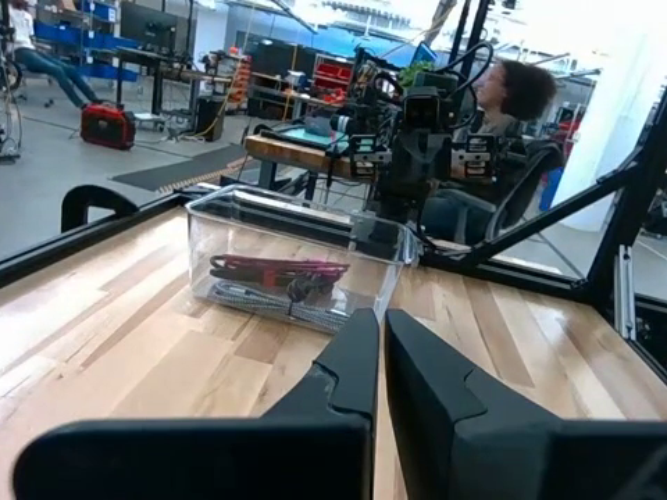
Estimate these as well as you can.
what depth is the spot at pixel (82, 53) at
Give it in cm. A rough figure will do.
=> 495 cm.
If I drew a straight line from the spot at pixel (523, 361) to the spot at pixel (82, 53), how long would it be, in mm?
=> 5773 mm.
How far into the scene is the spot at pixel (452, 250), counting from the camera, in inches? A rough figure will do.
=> 30 in.
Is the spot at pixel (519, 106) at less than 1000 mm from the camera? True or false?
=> True.
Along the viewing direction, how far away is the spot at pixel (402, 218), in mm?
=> 749 mm.
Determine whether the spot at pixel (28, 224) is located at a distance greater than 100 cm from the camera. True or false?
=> True.
